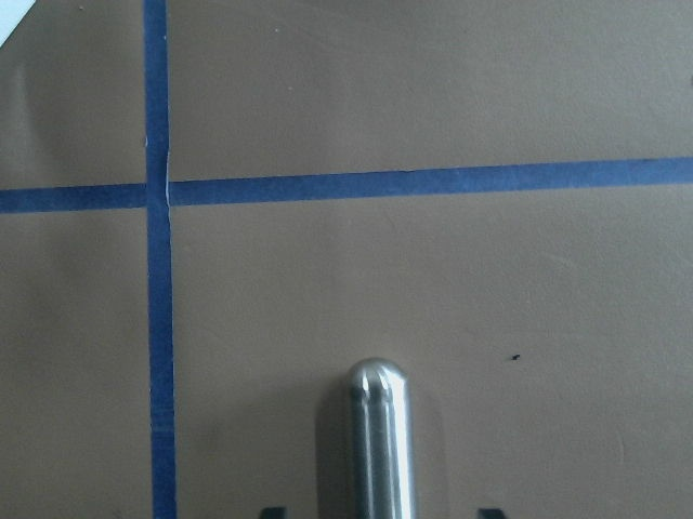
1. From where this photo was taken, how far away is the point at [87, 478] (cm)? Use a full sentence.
The estimated depth of the point at [87, 478] from the camera is 19.9 cm.
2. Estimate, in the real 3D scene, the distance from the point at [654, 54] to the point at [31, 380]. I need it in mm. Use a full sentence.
Taking depth into account, the point at [654, 54] and the point at [31, 380] are 273 mm apart.
